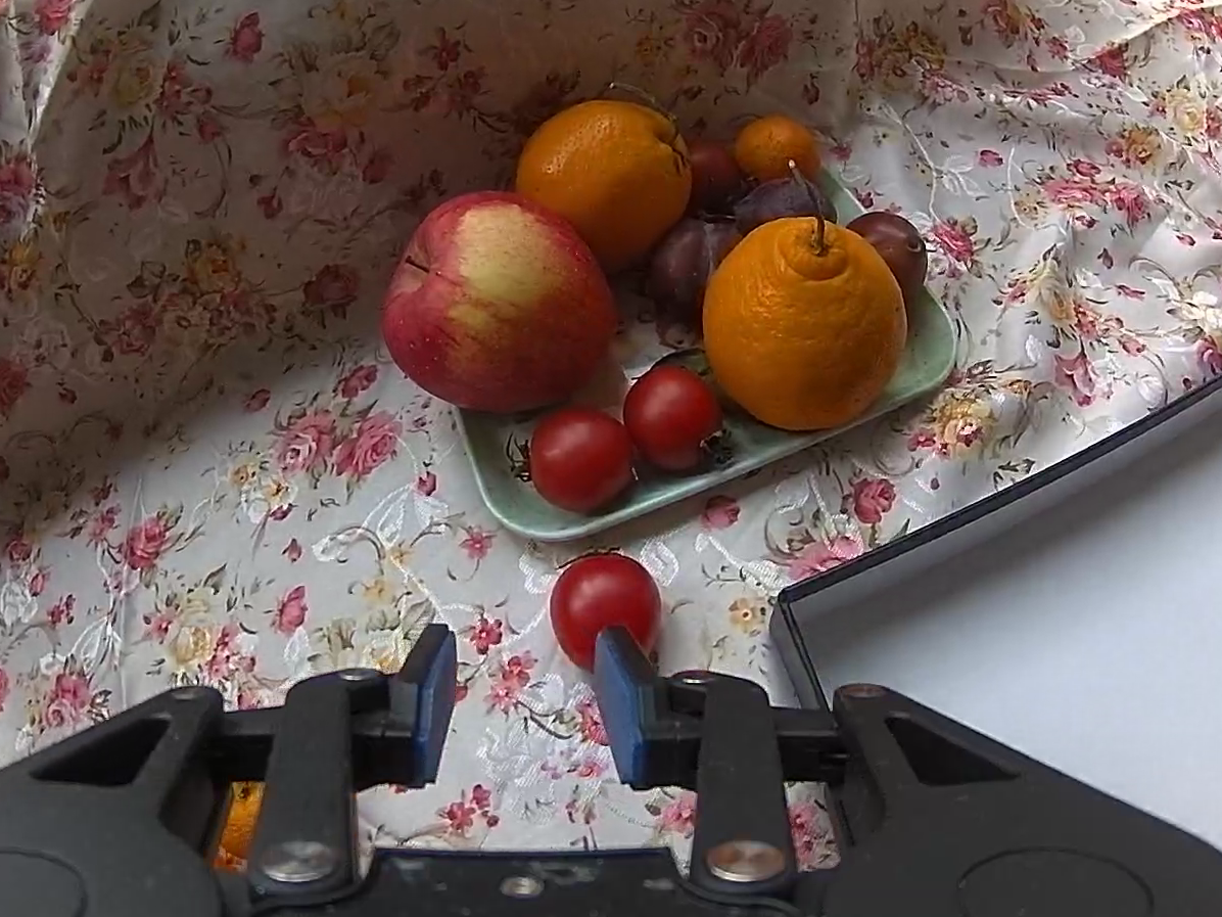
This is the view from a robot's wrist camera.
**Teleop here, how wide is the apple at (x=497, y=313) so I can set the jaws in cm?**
7.7 cm

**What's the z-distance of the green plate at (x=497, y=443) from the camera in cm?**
27.6 cm

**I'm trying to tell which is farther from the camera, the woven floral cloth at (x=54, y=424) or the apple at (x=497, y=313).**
the woven floral cloth

